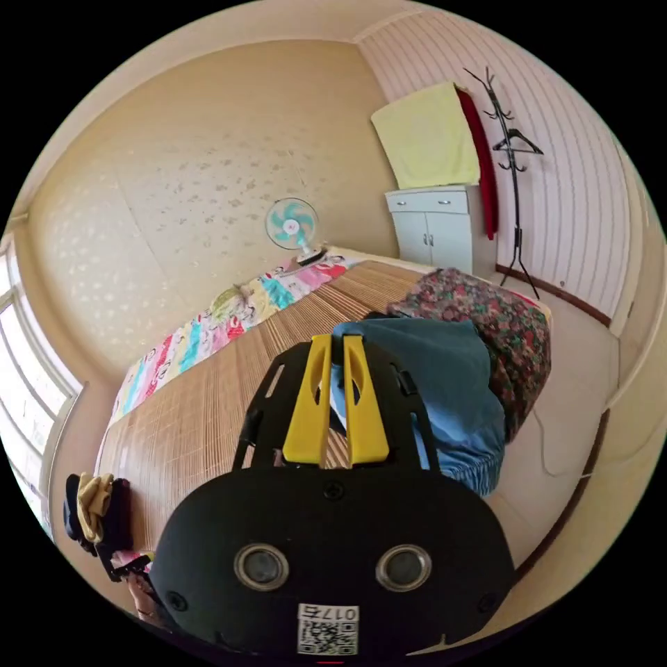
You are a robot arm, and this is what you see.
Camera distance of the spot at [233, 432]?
50.0 centimetres
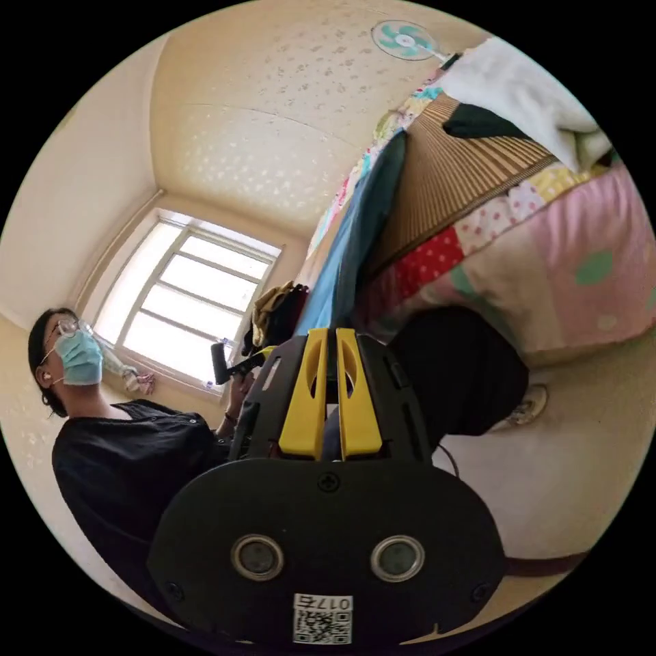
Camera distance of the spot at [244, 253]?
218.1 centimetres
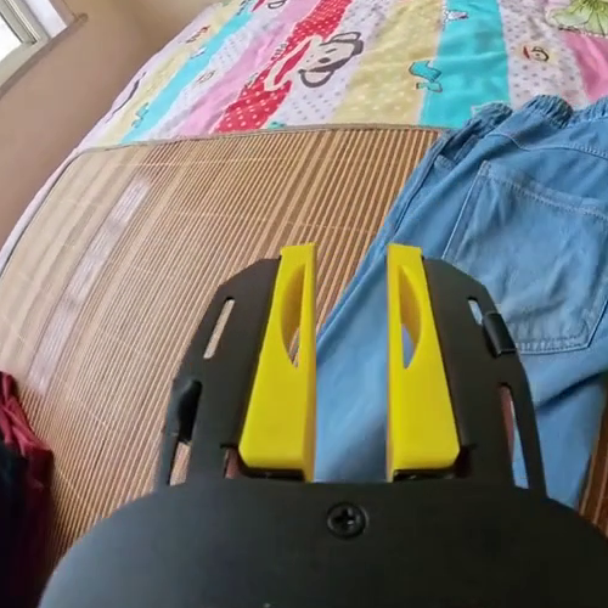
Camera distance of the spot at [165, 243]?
43.1 centimetres
